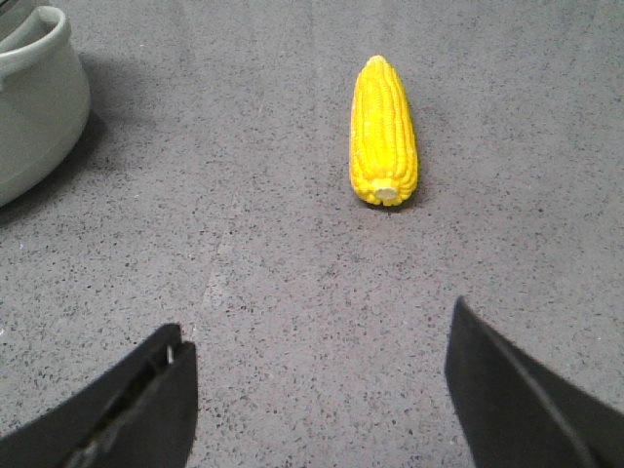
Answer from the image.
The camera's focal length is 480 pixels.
[request] Would the hand remain short of the corn located at x=384, y=158 following a 18 cm forward move along its axis? Answer yes or no.
[reply] yes
[request] Gripper needs to go left or right to reach the corn located at x=384, y=158?
[reply] right
